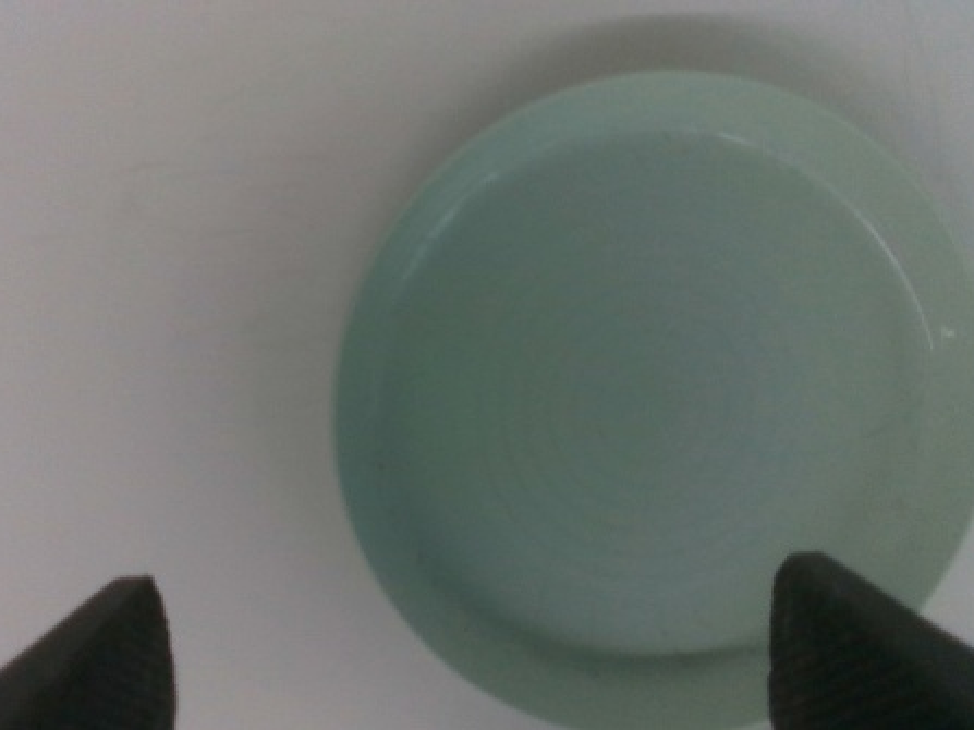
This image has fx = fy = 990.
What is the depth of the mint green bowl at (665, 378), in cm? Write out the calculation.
Actual span ≈ 19.4 cm
Opposite edges: (390, 593), (928, 204)
Apparent span = √((928 − 390)² + (593 − 204)²) = 664 px
Distance from the camera = focal length × actual span ÷ apparent span = 990 × 19.4 ÷ 664 = 28.9 cm
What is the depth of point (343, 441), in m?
0.28
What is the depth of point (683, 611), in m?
0.29
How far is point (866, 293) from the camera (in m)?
0.29
